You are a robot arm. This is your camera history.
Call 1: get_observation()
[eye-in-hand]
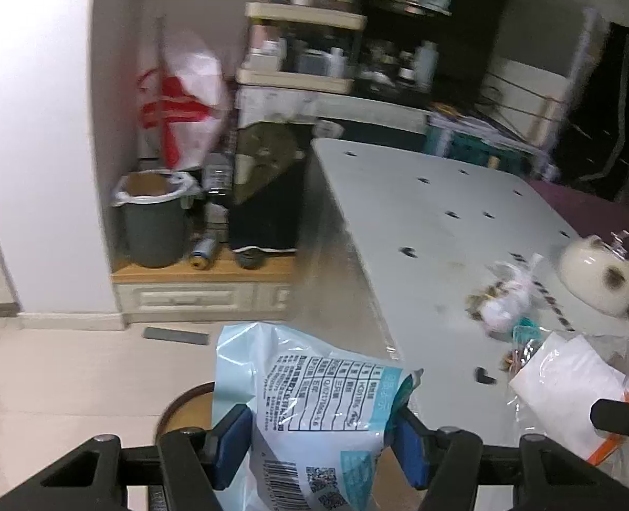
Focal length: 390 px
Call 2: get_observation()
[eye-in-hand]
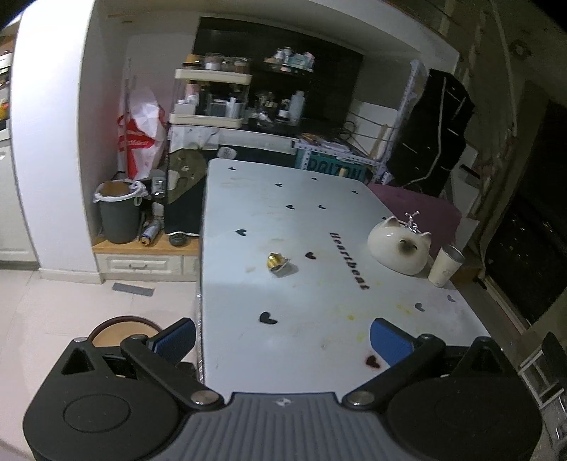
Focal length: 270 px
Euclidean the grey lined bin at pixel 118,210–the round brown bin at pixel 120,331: 68.7 centimeters.
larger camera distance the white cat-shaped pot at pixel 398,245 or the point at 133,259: The point at 133,259.
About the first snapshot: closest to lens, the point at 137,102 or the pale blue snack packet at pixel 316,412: The pale blue snack packet at pixel 316,412.
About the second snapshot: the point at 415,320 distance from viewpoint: 50.5 centimeters.
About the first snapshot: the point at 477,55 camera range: 135.2 centimeters.
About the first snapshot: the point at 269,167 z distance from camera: 117.0 centimeters.
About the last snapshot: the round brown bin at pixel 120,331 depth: 59.6 centimeters.
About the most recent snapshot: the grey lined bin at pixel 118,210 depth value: 103.8 centimeters.
